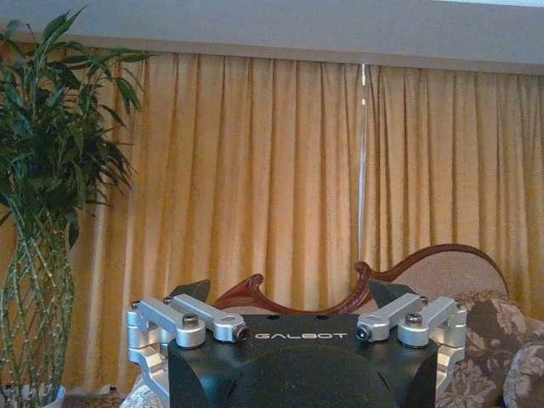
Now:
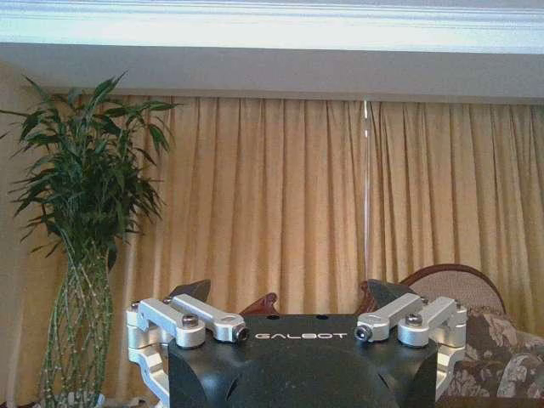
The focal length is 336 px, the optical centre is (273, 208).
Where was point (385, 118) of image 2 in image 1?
[384, 85]
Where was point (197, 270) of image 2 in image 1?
[175, 248]
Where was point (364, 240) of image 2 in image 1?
[357, 218]
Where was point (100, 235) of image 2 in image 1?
[57, 205]
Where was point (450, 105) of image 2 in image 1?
[455, 73]
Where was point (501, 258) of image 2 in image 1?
[499, 239]
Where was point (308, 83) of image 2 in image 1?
[303, 39]
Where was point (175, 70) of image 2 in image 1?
[148, 15]
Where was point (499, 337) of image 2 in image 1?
[507, 324]
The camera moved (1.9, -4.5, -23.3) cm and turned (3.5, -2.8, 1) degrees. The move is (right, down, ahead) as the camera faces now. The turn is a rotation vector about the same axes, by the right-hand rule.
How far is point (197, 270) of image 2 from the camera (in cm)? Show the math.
Same point in image 1: (175, 248)
Lens distortion: small
With the camera's turn undone = (175, 248) rotated by (-3.5, 2.8, -1) degrees = (193, 270)
Parallax in x = 193 - 197 = -4 px, too small to triangulate
Depth by eye ≈ 244.1 cm
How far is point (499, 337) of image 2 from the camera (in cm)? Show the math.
Same point in image 1: (507, 324)
Lens distortion: small
With the camera's turn undone = (507, 324) rotated by (-3.5, 2.8, -1) degrees = (541, 348)
Parallax in x = 541 - 499 = 42 px
Pixels from centre = 541 - 273 = 268 px
Depth = (focal length * move right - pixels from centre * move ahead) / parallax = (336 * 1.9 - 268 * (-23.3)) / 42 = (638.4 - (-6244.4)) / 42 = 6882.8 / 42 = 163.9 cm
